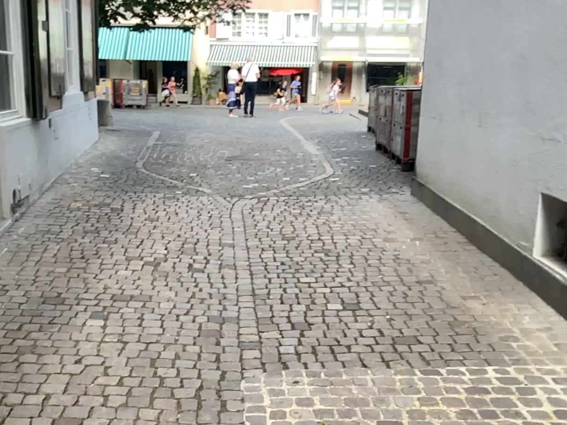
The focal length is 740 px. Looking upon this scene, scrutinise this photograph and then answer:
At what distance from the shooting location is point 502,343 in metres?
3.62

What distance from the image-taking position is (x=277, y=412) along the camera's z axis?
2874 mm

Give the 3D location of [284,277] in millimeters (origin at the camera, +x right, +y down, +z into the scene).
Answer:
(8, 406, 4615)

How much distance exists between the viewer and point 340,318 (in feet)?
12.9

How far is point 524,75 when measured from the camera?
4.67 m

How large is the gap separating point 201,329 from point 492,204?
7.75 feet

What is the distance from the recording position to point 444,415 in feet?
9.46

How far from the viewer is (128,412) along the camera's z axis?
2815 millimetres

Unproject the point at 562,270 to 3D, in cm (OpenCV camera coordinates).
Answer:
(151, 32, 410)

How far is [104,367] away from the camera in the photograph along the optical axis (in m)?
3.20

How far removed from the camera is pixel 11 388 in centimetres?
294

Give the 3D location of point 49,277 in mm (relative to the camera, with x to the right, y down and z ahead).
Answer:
(-1416, 389, 4363)

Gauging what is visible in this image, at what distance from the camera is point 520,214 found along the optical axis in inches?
181
